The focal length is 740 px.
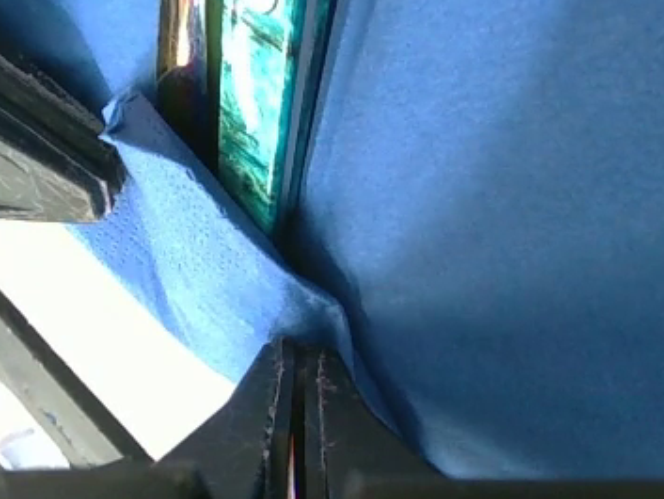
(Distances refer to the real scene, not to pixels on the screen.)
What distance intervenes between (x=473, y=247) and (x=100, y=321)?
0.19 metres

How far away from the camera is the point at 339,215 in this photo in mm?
118

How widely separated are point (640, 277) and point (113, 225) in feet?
0.40

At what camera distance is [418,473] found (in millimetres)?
82

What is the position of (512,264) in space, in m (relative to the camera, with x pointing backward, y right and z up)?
(-0.099, 0.024, -0.002)

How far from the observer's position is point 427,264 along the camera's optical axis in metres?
0.11

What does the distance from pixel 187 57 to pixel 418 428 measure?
0.252ft

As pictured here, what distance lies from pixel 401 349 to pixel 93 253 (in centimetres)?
9.1

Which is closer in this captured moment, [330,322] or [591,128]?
[591,128]

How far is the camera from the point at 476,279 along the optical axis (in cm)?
10.5

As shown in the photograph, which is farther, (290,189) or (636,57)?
(290,189)

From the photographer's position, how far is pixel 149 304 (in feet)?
0.57

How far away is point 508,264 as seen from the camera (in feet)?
0.33

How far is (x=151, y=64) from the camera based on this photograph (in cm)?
13.4

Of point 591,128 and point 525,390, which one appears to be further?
point 525,390

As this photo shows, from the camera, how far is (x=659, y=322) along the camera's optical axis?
0.09m

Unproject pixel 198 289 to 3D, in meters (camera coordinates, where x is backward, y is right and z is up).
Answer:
(-0.151, -0.027, -0.008)

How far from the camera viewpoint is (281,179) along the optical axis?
0.12 meters

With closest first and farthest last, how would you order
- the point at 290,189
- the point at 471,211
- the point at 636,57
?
1. the point at 636,57
2. the point at 471,211
3. the point at 290,189

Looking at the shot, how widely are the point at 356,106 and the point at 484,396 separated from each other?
50mm

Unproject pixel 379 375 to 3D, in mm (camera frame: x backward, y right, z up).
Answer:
(-135, 9, -23)

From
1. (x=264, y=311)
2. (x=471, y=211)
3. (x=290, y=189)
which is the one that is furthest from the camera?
(x=264, y=311)

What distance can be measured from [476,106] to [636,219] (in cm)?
2.2
